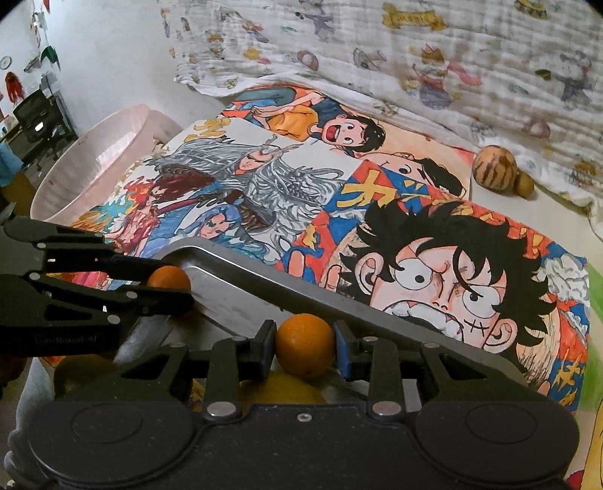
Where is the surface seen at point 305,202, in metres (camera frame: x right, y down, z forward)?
(0.000, -0.052, 0.254)

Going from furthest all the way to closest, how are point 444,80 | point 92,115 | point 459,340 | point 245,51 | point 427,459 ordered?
point 92,115 > point 245,51 > point 444,80 > point 459,340 > point 427,459

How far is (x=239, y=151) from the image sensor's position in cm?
31.1

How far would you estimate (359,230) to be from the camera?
23.0 cm

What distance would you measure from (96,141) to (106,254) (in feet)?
3.525

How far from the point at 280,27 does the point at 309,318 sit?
407mm

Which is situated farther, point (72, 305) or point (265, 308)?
point (265, 308)

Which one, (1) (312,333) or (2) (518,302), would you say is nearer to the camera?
(1) (312,333)

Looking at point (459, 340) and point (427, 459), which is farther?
point (459, 340)

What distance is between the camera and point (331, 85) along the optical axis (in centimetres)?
33.3

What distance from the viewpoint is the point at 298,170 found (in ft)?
0.931

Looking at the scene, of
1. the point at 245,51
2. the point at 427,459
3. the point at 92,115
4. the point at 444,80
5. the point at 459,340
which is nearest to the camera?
the point at 427,459

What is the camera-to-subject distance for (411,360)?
0.085m

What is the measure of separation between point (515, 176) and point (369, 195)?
0.167 metres

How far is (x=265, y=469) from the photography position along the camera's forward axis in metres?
0.039

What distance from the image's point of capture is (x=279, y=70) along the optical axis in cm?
37.6

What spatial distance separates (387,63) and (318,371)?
1.068 ft

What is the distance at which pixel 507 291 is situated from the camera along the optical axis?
0.589 ft

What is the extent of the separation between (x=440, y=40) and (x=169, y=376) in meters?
0.349

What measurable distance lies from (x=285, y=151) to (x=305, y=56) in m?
0.169

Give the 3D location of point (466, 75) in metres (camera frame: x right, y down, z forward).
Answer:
(0.174, -0.199, 0.219)

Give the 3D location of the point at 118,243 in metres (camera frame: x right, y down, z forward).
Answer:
(-0.195, -0.017, 0.248)

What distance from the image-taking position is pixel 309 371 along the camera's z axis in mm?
125
